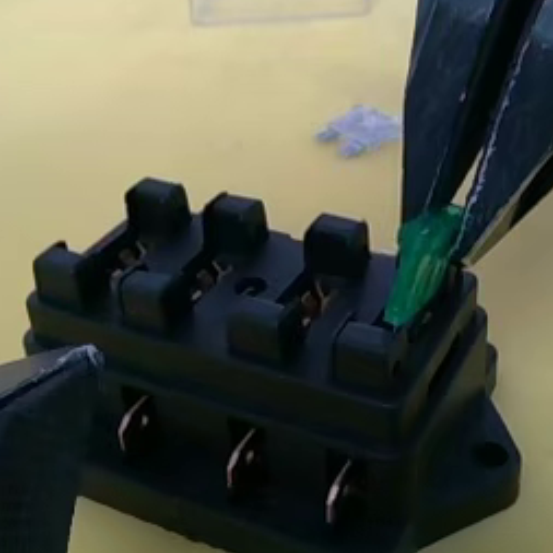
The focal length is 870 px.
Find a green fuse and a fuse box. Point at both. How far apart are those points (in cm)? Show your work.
Green fuse: at (425, 267), depth: about 11.7 cm
Fuse box: at (269, 385), depth: about 11.9 cm
Offset across the image: about 2.7 cm
Depth offset = 11.9 - 11.7 = 0.2 cm
Total distance = sqrt(offset across the image^2 + depth offset^2) = sqrt(2.7^2 + 0.2^2) = 2.7 cm
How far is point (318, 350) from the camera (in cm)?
12.0
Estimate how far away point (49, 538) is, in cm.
8.3
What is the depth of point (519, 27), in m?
0.12
